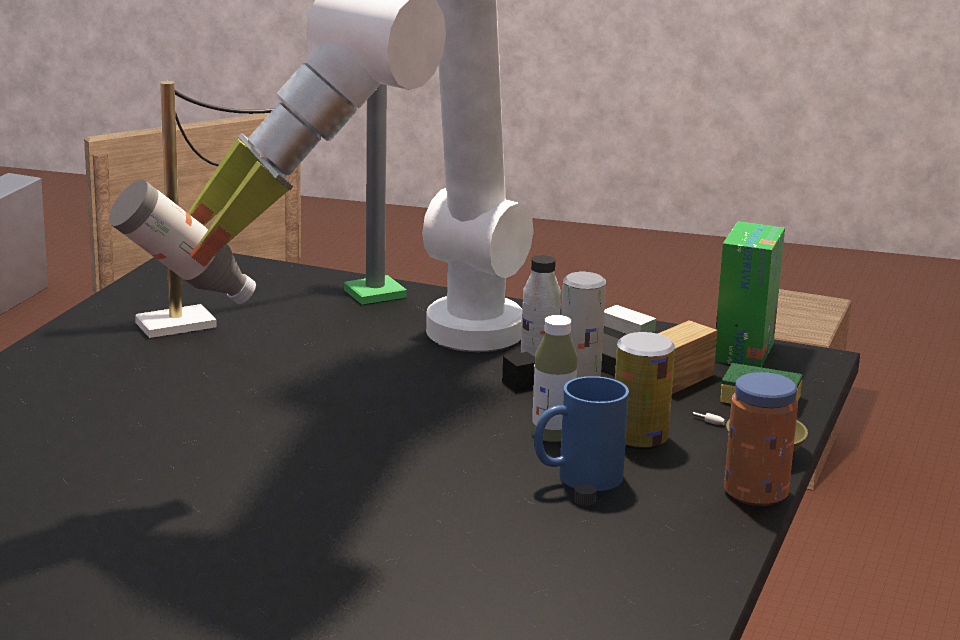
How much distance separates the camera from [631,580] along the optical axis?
179.5cm

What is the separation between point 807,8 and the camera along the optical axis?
5.118 metres

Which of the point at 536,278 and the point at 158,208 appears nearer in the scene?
the point at 158,208

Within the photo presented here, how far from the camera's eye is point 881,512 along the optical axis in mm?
3793

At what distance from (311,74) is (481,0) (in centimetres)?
37.8

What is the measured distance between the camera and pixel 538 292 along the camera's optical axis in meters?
2.248

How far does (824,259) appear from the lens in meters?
5.252

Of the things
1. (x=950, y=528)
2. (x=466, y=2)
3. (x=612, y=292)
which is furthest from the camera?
(x=612, y=292)

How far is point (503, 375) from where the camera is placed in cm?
223.5

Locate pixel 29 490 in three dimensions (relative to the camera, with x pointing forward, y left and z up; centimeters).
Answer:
(193.5, 48.3, -18.3)

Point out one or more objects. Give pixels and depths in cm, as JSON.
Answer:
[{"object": "block", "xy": [628, 320], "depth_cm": 238.9}, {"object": "jar", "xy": [761, 439], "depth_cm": 191.6}]

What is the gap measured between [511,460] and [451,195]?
0.405 metres

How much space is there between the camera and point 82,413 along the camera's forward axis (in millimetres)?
2119

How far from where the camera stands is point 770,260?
2245mm

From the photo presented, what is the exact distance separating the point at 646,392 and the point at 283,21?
11.973ft

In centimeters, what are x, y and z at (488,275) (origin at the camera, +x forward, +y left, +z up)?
(231.4, -1.1, 5.7)

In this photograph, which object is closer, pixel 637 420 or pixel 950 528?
pixel 637 420

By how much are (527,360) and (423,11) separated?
54.0 cm
